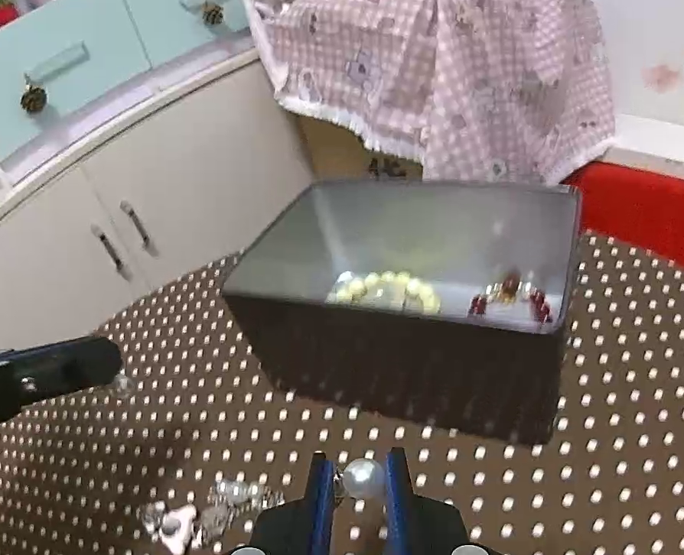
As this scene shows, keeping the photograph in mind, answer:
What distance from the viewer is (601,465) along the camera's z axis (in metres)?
0.158

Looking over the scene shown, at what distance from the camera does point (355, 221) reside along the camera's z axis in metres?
0.265

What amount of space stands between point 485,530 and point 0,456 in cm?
32.2

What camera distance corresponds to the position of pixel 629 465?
0.505 feet

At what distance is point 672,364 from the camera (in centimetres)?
18.4

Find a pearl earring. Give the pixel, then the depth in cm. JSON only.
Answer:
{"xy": [365, 479], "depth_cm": 11.8}

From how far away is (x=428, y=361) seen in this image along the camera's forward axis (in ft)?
0.556

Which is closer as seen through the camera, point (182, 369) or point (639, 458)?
point (639, 458)

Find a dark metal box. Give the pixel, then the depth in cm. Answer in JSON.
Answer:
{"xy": [402, 376], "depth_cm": 18.2}

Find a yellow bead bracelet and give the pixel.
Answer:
(386, 290)

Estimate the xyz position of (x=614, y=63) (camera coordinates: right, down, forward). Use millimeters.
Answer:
(789, -674, 1137)

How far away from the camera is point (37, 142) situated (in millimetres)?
740

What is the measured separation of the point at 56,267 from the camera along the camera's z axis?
28.45 inches

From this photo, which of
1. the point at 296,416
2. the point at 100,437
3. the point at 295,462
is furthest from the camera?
the point at 100,437

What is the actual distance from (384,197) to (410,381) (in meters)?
0.106

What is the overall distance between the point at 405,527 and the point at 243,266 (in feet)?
0.512

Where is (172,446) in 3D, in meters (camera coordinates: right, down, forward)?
(-0.090, 0.086, 0.226)

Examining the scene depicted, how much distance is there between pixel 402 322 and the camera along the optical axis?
0.532ft

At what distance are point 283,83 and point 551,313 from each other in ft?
2.878

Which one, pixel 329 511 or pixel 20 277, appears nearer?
pixel 329 511
